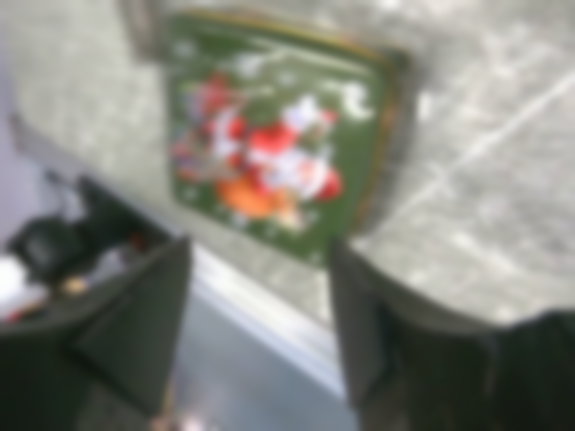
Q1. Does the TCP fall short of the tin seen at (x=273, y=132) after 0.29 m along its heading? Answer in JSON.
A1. {"value": false}

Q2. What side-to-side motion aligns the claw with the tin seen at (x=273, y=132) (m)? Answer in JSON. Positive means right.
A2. {"right_m": 0.006}

